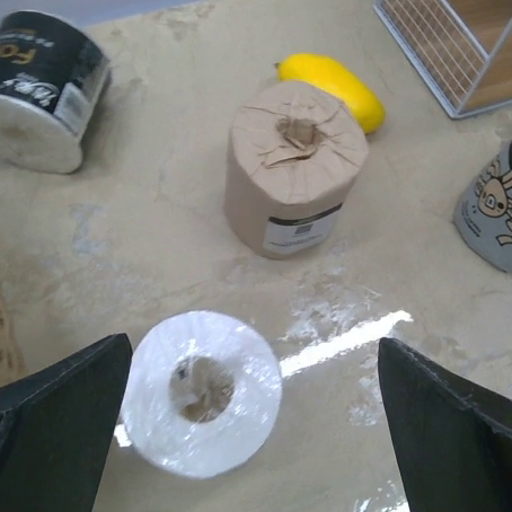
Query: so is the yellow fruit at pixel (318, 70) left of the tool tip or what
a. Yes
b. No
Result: b
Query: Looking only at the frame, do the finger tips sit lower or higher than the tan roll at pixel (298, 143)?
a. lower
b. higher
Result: a
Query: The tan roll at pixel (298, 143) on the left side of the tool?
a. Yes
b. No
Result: b
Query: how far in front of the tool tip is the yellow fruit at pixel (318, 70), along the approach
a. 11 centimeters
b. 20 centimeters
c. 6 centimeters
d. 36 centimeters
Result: d
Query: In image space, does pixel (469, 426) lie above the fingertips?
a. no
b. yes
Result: a
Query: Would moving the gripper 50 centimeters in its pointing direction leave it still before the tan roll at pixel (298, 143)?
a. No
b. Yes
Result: a
